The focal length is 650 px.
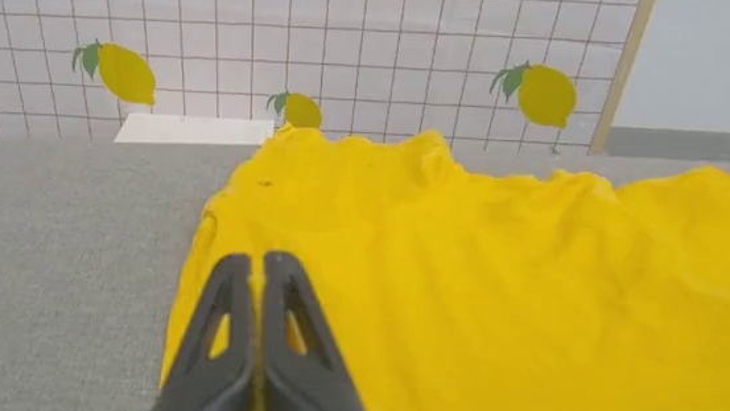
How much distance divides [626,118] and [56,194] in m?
1.041

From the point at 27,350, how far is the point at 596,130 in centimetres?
89.1

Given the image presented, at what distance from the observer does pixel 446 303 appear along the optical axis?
0.292m

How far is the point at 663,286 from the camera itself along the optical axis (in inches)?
12.33

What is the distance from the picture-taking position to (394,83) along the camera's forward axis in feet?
3.037

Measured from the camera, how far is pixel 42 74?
0.869m

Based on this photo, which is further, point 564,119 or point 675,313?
point 564,119

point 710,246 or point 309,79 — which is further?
point 309,79

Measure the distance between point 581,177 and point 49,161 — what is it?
314mm

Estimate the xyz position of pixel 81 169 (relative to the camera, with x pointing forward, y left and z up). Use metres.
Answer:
(0.370, 0.172, 0.023)

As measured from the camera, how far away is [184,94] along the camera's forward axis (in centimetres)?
90.6

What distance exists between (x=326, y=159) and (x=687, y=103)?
95.7cm

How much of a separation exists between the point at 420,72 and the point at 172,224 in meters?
0.645

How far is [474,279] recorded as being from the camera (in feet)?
1.023

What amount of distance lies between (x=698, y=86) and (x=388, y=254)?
40.06 inches

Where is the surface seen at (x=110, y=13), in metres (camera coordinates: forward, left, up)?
(0.832, 0.343, 0.263)

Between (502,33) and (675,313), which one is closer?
(675,313)

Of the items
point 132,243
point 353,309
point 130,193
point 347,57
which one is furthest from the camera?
point 347,57

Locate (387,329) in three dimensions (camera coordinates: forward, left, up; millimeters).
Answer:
(273, -9, -51)

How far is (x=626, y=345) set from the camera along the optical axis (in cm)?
28.4

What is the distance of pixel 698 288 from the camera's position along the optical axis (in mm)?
313

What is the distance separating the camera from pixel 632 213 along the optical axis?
14.35 inches

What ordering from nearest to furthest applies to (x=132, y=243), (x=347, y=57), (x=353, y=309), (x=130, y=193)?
(x=353, y=309) → (x=132, y=243) → (x=130, y=193) → (x=347, y=57)
